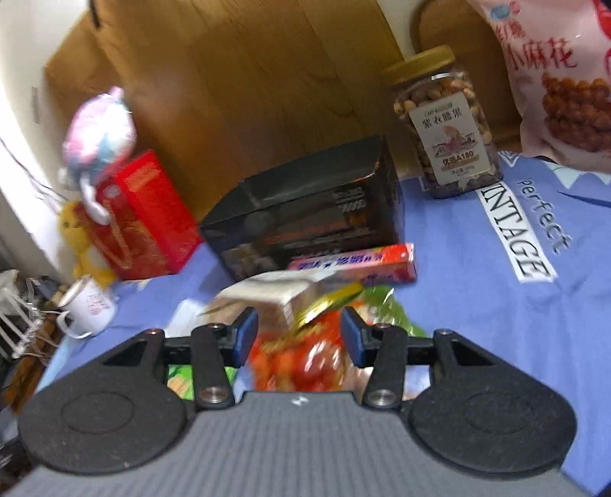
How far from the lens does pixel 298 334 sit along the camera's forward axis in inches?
7.30

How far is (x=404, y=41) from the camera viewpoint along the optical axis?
27.2cm

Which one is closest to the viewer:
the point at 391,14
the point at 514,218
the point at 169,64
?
the point at 514,218

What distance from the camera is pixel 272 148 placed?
412mm

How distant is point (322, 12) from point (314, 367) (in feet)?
1.22

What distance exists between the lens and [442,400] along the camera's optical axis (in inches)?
1.95

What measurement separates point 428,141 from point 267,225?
185 mm

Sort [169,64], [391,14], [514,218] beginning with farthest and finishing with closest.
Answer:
1. [169,64]
2. [391,14]
3. [514,218]

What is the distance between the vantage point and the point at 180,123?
41.2 centimetres

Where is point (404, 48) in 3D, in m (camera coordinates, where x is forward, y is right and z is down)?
(0.278, 0.135, -0.247)

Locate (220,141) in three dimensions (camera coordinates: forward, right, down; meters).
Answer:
(0.421, -0.121, -0.164)

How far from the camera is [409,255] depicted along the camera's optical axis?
0.693ft

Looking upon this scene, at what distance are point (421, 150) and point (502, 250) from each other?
0.14 metres

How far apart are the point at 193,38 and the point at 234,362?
421 mm

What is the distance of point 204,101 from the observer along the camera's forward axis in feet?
1.24

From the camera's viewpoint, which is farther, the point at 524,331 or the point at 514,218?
the point at 514,218

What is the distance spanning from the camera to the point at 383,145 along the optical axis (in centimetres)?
26.6

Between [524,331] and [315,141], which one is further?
[315,141]

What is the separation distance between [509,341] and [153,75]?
541 millimetres

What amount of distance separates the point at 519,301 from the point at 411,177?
246 mm

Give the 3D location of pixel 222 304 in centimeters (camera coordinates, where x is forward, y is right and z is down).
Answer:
(22.5, -6.1, 4.9)

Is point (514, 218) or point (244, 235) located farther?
point (244, 235)

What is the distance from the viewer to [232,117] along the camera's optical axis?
1.277 ft
